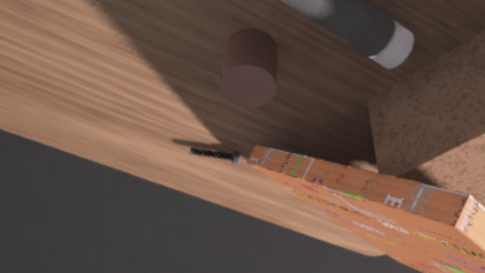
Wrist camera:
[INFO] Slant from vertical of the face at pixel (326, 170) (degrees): 0
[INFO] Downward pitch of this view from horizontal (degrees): 43
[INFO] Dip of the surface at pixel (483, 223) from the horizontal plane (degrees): 51
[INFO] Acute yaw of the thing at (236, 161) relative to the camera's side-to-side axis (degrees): 10
